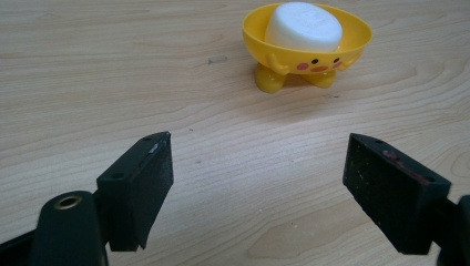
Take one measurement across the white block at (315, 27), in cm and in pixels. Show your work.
Actual size ≈ 6.2 cm
Opposite edges: (271, 21), (342, 31)
Size in pixels = √((342 − 271)² + (31 − 21)²) = 72 px
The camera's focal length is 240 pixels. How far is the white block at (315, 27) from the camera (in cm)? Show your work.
Depth = focal length × actual size ÷ size in pixels = 240 × 6.2 ÷ 72 = 20.7 cm
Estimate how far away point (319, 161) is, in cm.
20.5
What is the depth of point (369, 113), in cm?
24.5
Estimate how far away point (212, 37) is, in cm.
27.6
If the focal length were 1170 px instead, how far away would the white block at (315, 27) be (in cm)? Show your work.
Depth = focal length × actual size ÷ size in pixels = 1170 × 6.2 ÷ 72 = 100.8 cm
